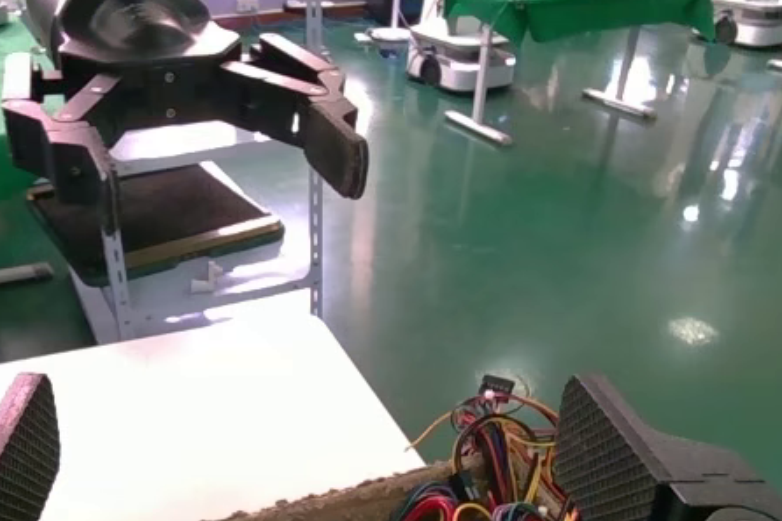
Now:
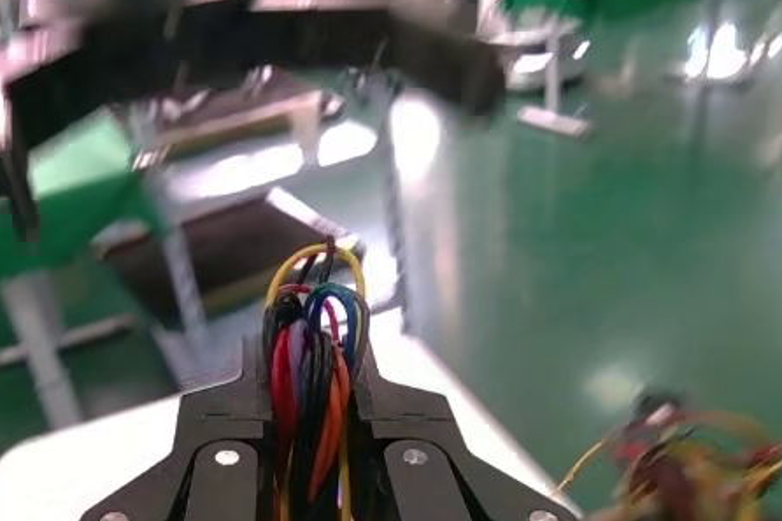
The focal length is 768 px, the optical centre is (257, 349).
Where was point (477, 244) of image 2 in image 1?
[393, 234]
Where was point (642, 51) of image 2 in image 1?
[566, 70]
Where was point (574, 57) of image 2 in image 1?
[506, 64]
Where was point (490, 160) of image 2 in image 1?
[413, 154]
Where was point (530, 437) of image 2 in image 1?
[417, 418]
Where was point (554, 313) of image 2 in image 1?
[454, 306]
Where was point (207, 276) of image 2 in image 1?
[132, 234]
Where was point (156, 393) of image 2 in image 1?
[74, 342]
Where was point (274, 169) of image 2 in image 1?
[207, 139]
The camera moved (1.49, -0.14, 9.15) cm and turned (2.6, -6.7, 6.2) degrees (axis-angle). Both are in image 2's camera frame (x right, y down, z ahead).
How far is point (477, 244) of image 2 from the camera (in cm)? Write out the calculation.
In image 1: (393, 234)
Lens distortion: small
With the camera's turn undone = (393, 234) rotated by (-2.6, 6.7, -6.2) degrees = (475, 248)
Parallax in y = 248 − 244 = 4 px, too small to triangulate
Estimated depth ≈ 278.8 cm
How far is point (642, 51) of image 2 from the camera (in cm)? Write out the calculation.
In image 1: (566, 70)
Lens distortion: small
With the camera's turn undone = (566, 70) rotated by (-2.6, 6.7, -6.2) degrees = (637, 57)
Parallax in y = 57 − 51 = 6 px, too small to triangulate
Estimated depth ≈ 452.8 cm
